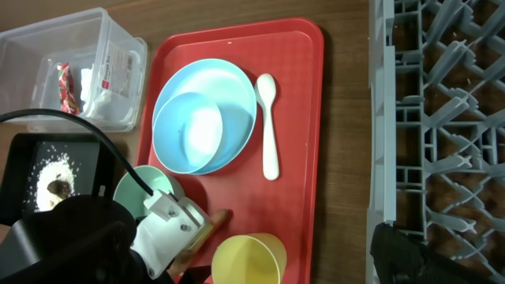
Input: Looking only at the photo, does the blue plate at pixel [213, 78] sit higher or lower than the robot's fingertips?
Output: higher
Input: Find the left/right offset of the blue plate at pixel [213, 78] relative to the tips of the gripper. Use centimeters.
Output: 6.1 centimeters left
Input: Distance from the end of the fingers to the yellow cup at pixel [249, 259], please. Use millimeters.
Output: around 266 millimeters
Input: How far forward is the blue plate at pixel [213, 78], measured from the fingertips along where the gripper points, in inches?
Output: around 13.5 inches
